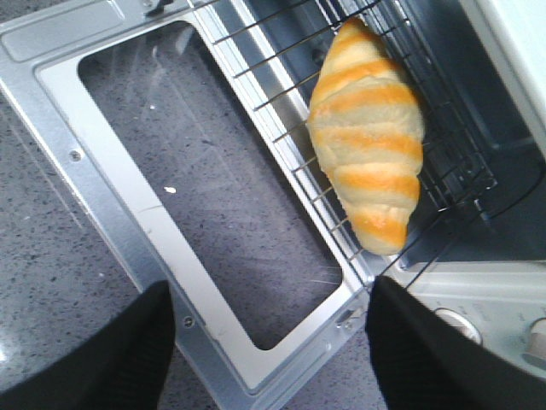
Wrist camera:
pixel (347, 286) camera depth (metres): 0.31
closest between pixel (412, 326) and pixel (318, 95): pixel (412, 326)
far object pixel (318, 292) vs pixel (411, 201): pixel (318, 292)
